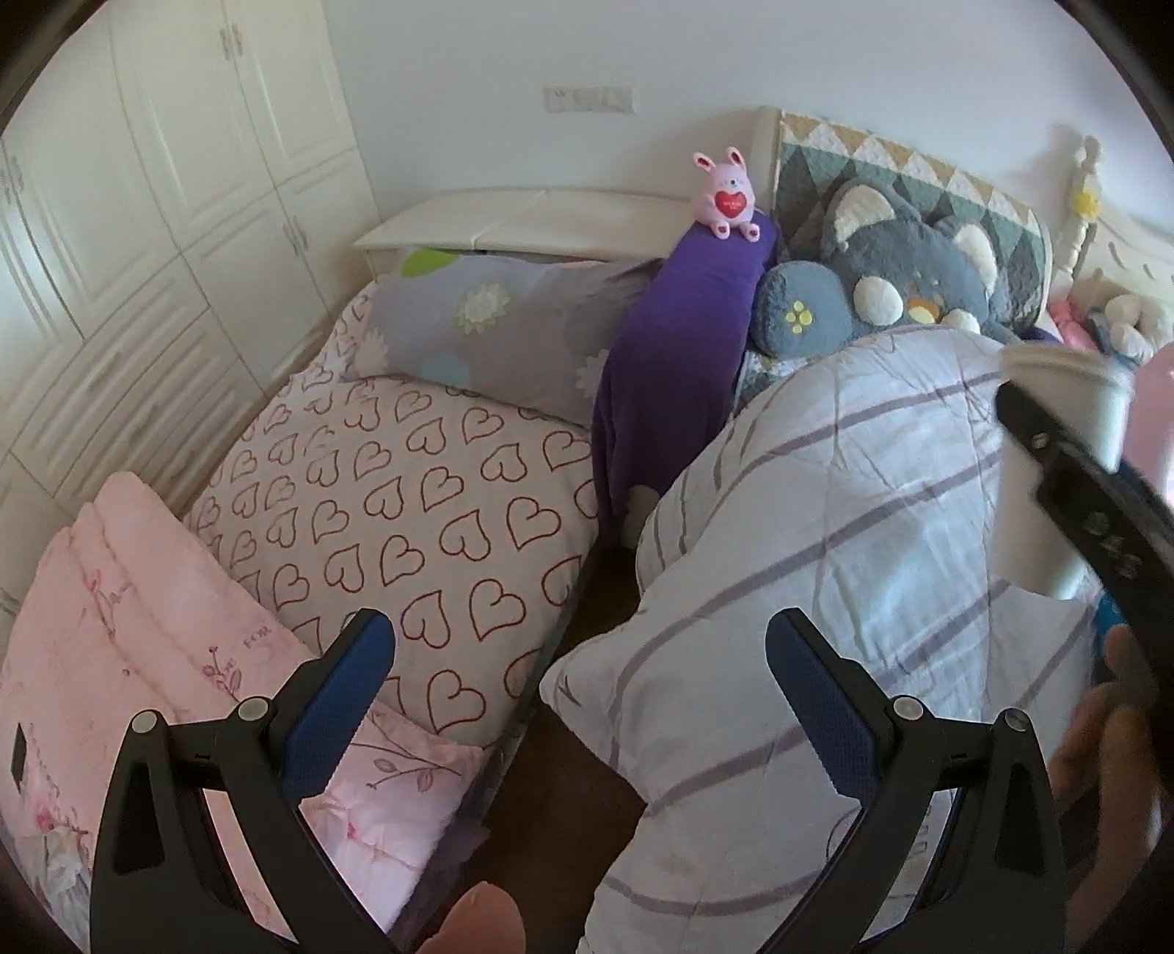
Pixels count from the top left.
If this photo were flipped top to bottom, would the pink rabbit toy appear to the right or left of the heart emblem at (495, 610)? Right.
In a frame centered on the heart emblem with image x pointing right, is the x coordinate of the pink rabbit toy negative or positive? Positive.
